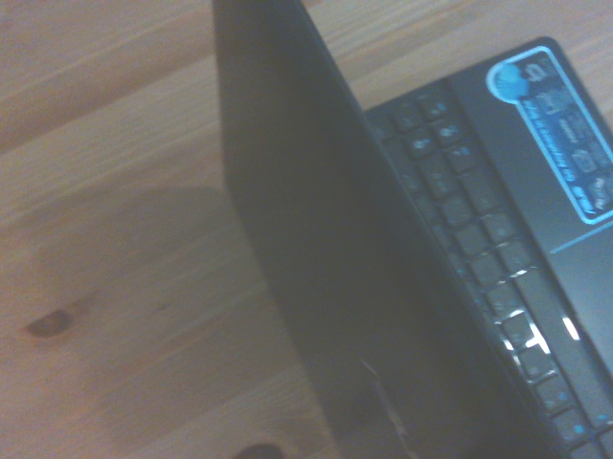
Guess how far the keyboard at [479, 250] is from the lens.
roughly 33.5 centimetres
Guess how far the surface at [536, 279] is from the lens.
roughly 33.1 centimetres
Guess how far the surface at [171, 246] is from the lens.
roughly 34.5 centimetres
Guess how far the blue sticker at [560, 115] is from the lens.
roughly 35.3 centimetres
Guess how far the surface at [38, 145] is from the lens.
roughly 36.1 centimetres
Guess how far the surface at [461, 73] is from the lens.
roughly 36.0 centimetres
